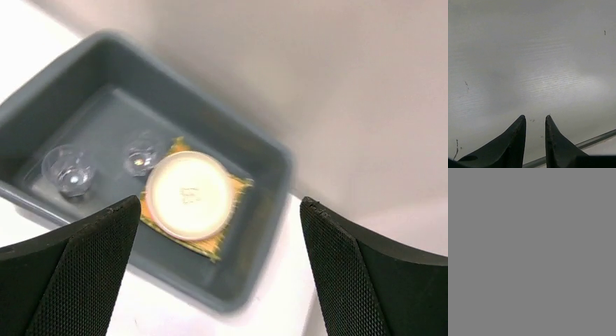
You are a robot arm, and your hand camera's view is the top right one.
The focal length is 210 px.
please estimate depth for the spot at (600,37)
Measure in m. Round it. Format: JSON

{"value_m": 0.34}

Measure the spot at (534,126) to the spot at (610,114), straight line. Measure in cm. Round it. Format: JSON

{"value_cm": 17}

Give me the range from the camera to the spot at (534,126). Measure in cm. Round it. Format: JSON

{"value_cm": 34}

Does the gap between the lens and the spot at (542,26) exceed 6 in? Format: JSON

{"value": true}

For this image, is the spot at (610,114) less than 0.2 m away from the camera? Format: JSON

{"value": false}

